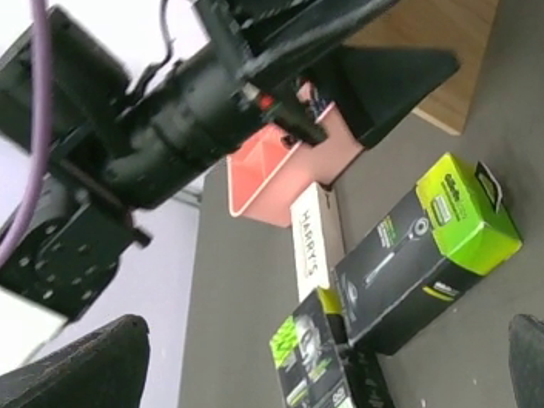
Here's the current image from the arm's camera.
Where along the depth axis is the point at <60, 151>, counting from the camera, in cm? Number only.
35.4

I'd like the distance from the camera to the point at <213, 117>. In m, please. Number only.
0.345

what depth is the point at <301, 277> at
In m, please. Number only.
0.726

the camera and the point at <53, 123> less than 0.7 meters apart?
Yes.

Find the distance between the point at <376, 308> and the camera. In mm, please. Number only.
555

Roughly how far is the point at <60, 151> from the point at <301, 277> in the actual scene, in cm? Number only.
41.9

